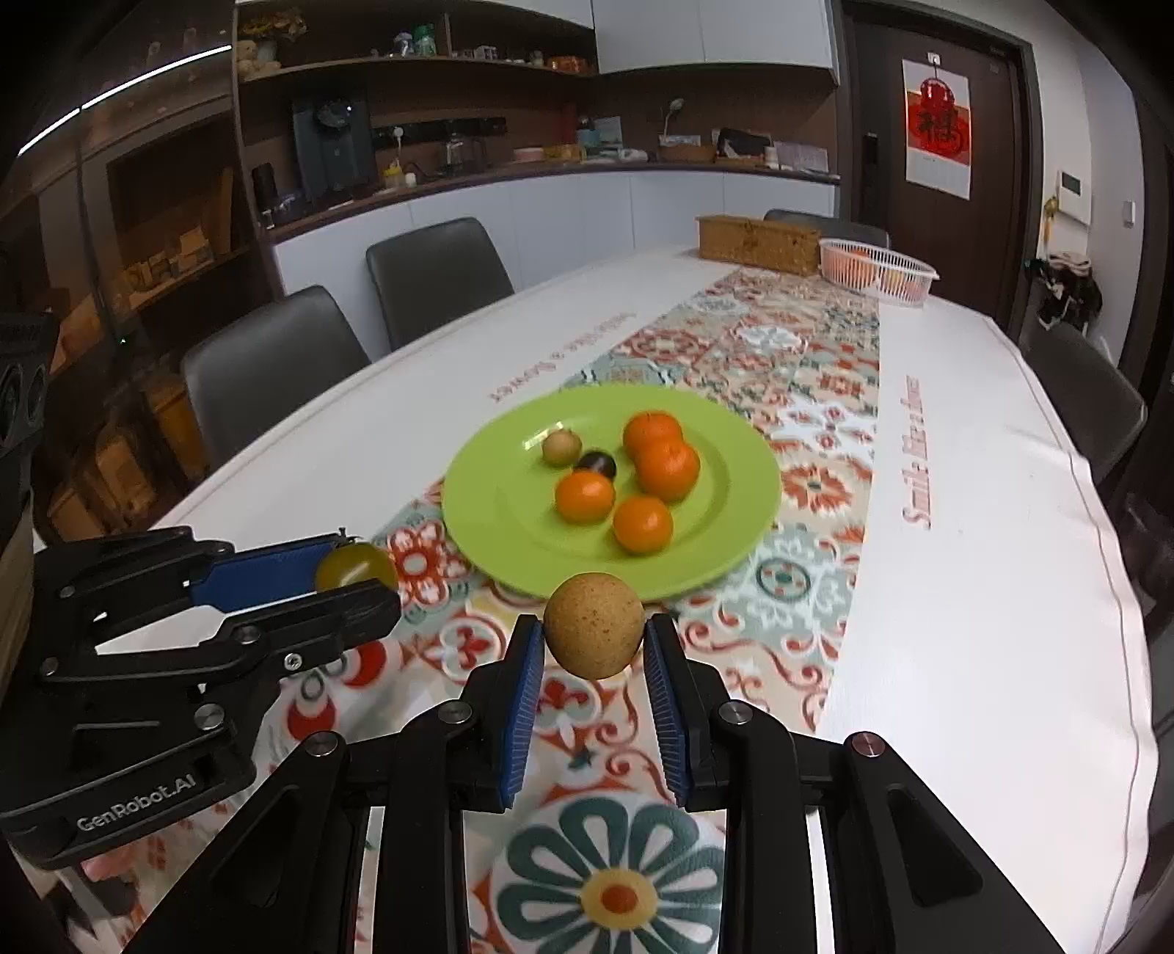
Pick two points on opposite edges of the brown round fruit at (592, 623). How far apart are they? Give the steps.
Physical span: about 2.8 cm
Opposite edges: (569, 671), (616, 577)
Apparent span = sqrt((616 - 569)^2 + (671 - 577)^2) = 105 px
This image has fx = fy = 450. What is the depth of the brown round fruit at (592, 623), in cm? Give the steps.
Depth = focal length * physical span / apparent span = 450 * 2.8 / 105 = 12.0 cm
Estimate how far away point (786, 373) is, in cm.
42.5
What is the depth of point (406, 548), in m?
0.279
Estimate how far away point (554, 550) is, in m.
0.258
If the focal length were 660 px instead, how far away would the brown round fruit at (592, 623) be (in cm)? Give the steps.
Depth = focal length * physical span / apparent span = 660 * 2.8 / 105 = 17.6 cm
